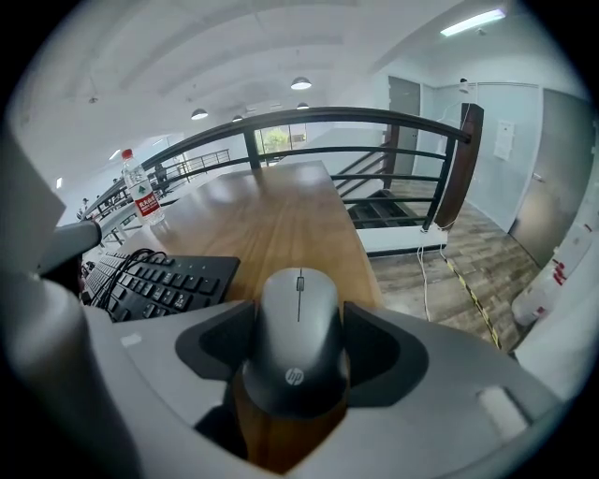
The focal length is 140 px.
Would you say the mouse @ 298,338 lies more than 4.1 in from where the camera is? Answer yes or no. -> No
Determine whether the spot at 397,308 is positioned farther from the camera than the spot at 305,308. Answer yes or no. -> Yes
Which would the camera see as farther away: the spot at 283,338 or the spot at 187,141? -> The spot at 187,141
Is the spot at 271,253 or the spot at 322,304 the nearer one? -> The spot at 322,304
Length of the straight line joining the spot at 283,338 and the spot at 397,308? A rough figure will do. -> 39 in
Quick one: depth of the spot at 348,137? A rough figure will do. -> 71 in
